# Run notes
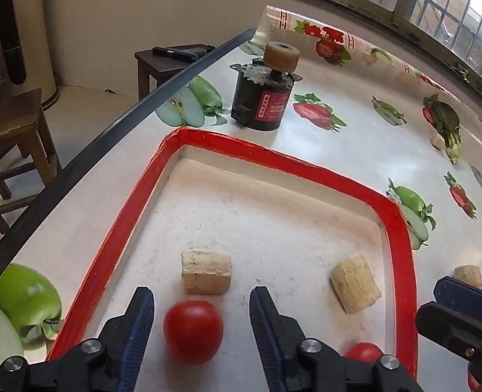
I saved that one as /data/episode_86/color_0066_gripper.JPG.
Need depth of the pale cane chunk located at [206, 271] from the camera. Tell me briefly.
It's 14.2 centimeters away.
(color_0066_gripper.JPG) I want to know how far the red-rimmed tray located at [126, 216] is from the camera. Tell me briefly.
The camera is 14.9 centimeters from the red-rimmed tray located at [126, 216].
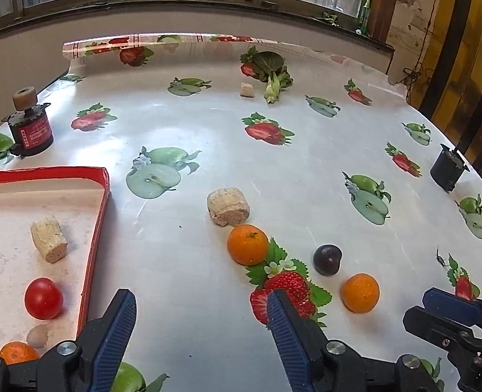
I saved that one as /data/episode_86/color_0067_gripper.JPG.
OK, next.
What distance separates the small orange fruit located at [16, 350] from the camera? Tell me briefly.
That's 11.2 centimeters.
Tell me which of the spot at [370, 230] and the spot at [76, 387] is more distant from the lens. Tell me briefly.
It's the spot at [370, 230].
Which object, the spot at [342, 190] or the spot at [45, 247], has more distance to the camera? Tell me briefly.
The farther one is the spot at [342, 190].
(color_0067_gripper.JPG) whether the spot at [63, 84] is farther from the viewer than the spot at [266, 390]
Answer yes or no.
yes
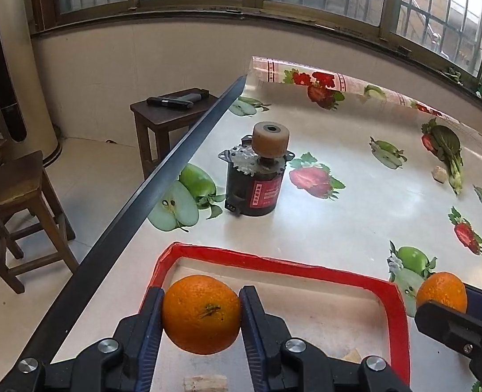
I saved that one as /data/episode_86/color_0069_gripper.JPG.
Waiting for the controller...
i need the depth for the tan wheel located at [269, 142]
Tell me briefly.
I'd say 23.6 centimeters.
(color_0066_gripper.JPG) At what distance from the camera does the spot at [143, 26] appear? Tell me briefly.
Maybe 122.8 centimeters.
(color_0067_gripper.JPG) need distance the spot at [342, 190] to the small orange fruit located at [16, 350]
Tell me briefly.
The distance is about 36.9 centimeters.
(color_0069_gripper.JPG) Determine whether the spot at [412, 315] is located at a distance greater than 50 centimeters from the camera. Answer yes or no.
no
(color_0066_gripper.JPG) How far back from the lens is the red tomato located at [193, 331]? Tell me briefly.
I'd say 11.6 centimeters.
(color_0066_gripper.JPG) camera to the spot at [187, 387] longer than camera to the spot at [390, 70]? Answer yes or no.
no
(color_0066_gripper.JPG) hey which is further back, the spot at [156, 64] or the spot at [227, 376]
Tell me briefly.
The spot at [156, 64] is further.
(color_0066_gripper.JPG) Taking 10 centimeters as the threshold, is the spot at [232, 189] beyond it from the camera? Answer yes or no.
yes
